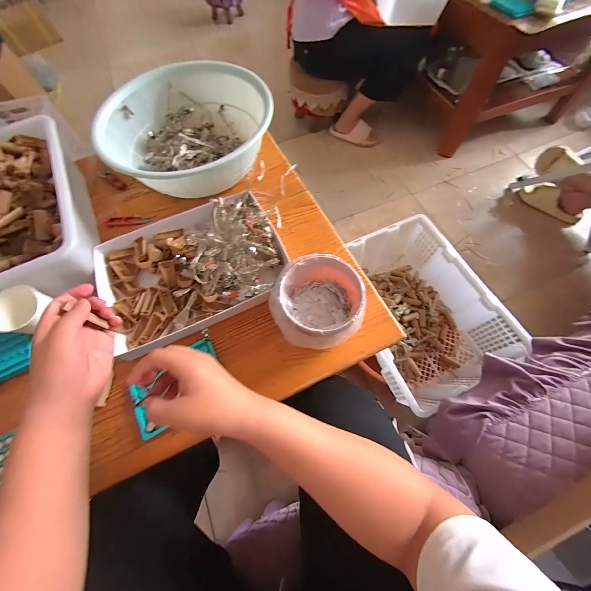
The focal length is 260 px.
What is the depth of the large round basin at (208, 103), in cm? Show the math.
Opposite edges: (91, 126), (269, 126)
Actual span ≈ 36.5 cm
Span in the image = 269 − 91 = 178 px
Distance = focal length × actual span ÷ span in the image = 260 × 36.5 ÷ 178 = 53.3 cm
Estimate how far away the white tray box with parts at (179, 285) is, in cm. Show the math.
Opposite edges: (101, 299), (272, 226)
Actual span ≈ 31.5 cm
Span in the image = √((272 − 101)² + (299 − 226)²) = 186 px
Distance = focal length × actual span ÷ span in the image = 260 × 31.5 ÷ 186 = 44.0 cm
